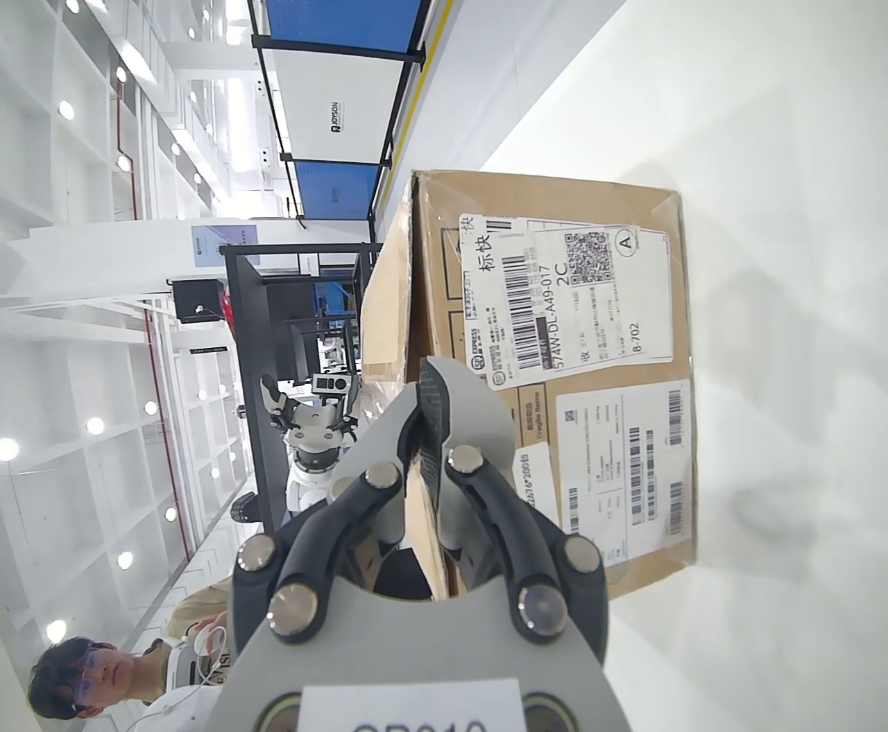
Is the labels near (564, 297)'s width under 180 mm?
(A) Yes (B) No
A
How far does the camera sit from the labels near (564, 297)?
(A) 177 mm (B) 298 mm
A
